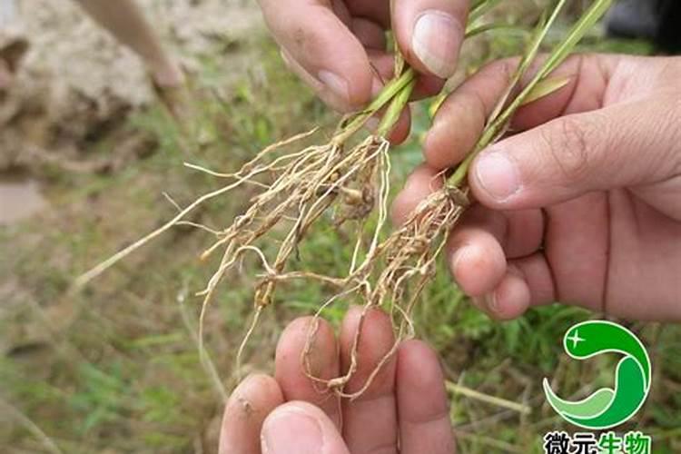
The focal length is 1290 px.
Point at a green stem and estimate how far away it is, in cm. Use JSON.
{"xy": [376, 104], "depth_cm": 32.8}
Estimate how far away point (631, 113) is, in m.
0.302
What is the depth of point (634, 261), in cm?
35.2
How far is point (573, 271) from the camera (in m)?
0.359
